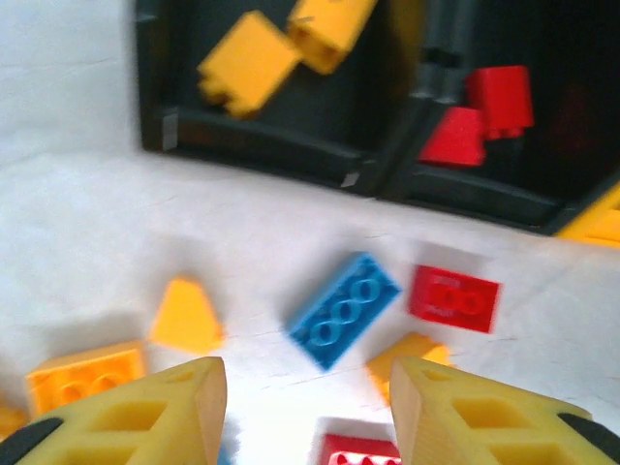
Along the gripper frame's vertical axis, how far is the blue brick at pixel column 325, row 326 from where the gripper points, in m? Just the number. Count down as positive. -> 0.066
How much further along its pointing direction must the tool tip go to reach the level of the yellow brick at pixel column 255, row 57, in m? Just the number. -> 0.136
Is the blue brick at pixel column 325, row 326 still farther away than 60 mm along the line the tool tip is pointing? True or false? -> true
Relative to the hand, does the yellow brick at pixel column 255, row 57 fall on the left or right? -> left
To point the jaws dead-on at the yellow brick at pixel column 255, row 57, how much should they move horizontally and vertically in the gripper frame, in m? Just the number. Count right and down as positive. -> -0.024, -0.069
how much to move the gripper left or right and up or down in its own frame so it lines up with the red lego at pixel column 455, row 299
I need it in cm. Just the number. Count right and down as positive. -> 9.0, 6.3
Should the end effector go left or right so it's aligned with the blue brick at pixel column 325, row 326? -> right
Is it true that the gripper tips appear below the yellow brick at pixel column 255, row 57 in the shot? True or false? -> true
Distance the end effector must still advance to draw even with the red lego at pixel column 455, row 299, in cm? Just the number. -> 11.8
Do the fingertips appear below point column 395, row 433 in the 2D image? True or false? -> false
